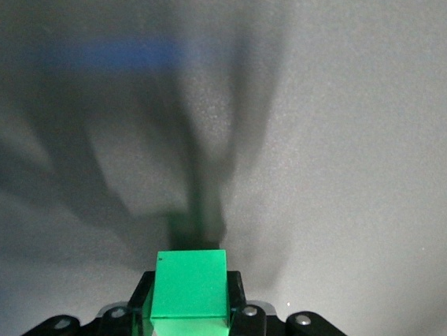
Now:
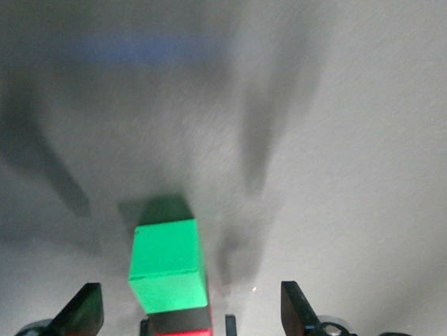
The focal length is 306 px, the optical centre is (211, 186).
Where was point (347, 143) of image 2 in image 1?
[387, 153]
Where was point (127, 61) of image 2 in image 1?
[154, 90]
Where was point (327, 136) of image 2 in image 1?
[366, 148]
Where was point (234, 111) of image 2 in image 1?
[266, 130]
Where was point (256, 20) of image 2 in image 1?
[289, 35]
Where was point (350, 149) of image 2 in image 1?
[391, 159]
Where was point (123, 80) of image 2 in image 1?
[150, 109]
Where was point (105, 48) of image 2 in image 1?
[131, 78]
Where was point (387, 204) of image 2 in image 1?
[430, 211]
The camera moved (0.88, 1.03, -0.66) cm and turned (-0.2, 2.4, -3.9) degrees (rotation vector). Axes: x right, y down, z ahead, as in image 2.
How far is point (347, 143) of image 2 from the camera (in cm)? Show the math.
Same point in image 1: (387, 153)
Lens distortion: small
With the camera's turn undone = (387, 153) rotated by (0.2, -2.4, 3.9) degrees = (372, 164)
Parallax in x = 372 - 347 = 25 px
Pixels from centre = 372 - 211 = 161 px
Depth = (focal length * move right - pixels from centre * move ahead) / parallax = (306 * 0.88 - 161 * (-0.66)) / 25 = (269.28 - (-106.26)) / 25 = 375.54 / 25 = 15.0 cm
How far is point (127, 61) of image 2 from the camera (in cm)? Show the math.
Same point in image 1: (154, 90)
Lens distortion: small
With the camera's turn undone = (154, 90) rotated by (0.2, -2.4, 3.9) degrees = (147, 84)
Parallax in y = 84 - 61 = 23 px
Pixels from centre = 84 - 186 = -102 px
Depth = (focal length * move down - pixels from centre * move ahead) / parallax = (306 * 1.03 - (-102) * (-0.66)) / 23 = (315.18 - 67.32) / 23 = 247.86 / 23 = 10.8 cm
